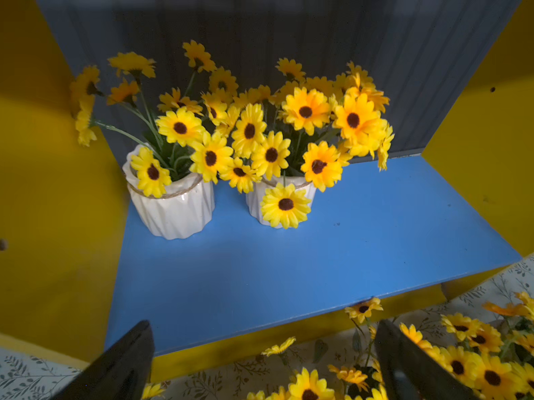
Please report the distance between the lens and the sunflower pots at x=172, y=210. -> I'd estimate 23.9 cm.
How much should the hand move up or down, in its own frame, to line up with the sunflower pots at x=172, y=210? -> Shift 2.7 cm down.
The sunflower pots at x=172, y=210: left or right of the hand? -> Hmm, left.
